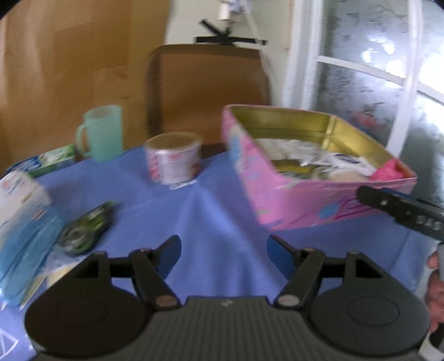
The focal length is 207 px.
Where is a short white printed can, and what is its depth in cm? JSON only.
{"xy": [173, 158], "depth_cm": 27.2}
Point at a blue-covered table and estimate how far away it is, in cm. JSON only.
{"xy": [211, 211], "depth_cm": 24.1}
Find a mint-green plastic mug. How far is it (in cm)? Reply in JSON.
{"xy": [101, 133], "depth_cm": 33.1}
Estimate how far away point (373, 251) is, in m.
0.20
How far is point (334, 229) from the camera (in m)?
0.23
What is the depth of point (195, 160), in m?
0.30
